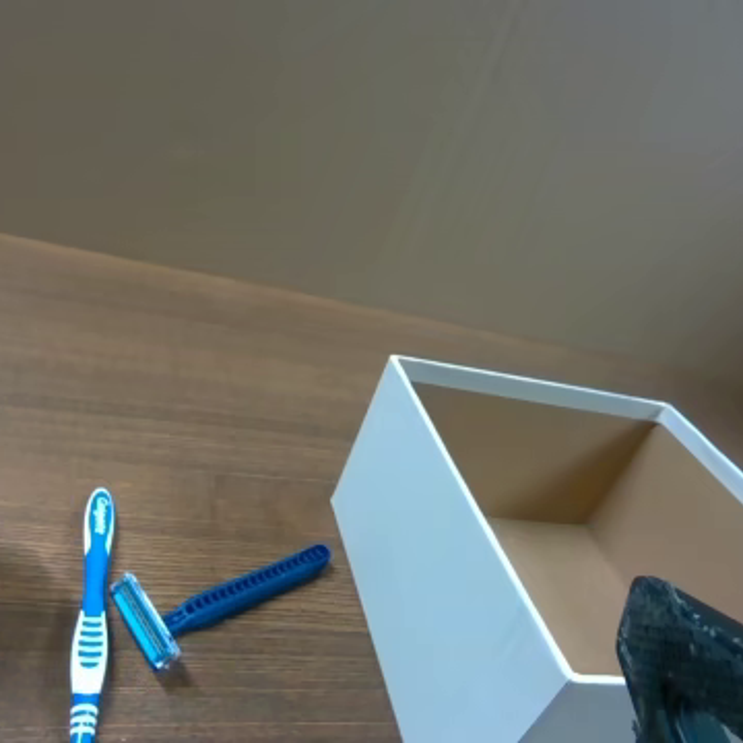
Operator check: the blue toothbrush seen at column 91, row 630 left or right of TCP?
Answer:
Looks like left.
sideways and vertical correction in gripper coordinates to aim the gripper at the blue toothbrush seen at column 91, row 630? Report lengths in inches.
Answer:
The gripper should go 3.3 in left and 5.3 in down.
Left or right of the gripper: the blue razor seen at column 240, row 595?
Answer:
That's left.
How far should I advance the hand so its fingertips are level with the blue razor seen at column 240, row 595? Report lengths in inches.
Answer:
6.2 in forward.
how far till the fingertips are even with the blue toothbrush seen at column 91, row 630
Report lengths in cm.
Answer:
12.1 cm in the pointing direction.
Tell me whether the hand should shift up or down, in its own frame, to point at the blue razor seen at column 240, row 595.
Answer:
To aim directly at the blue razor seen at column 240, row 595, the end effector must shift, in its own frame, down.
